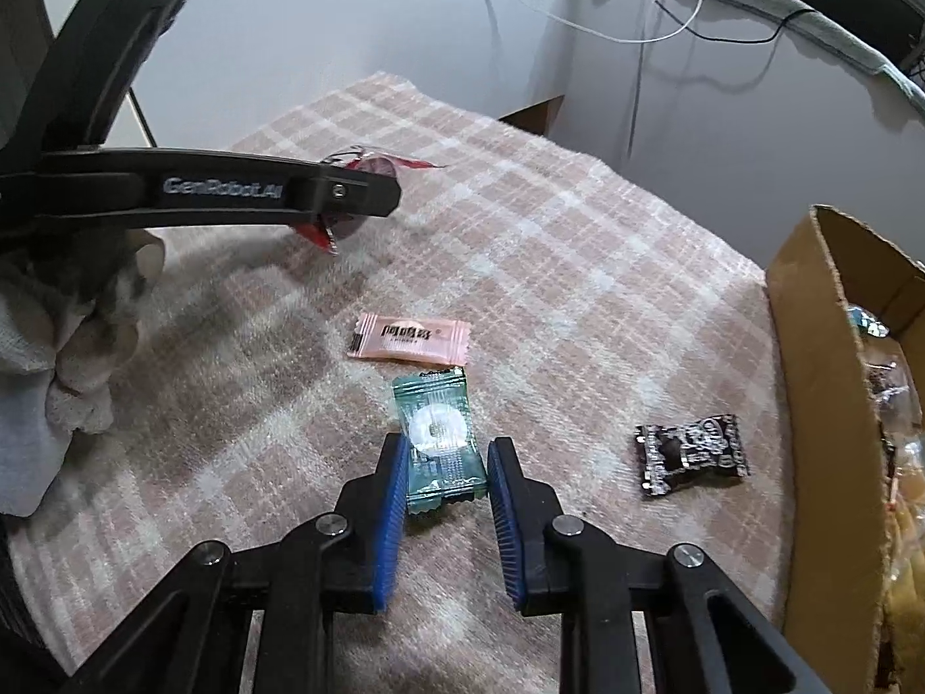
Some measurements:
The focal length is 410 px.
Q: Whats the length of the pink sachet seen at [421, 340]
Give it in cm.
A: 4.8 cm
Q: For this image, determine the depth of the pink sachet seen at [421, 340]. Give it in cm.
A: 16.3 cm
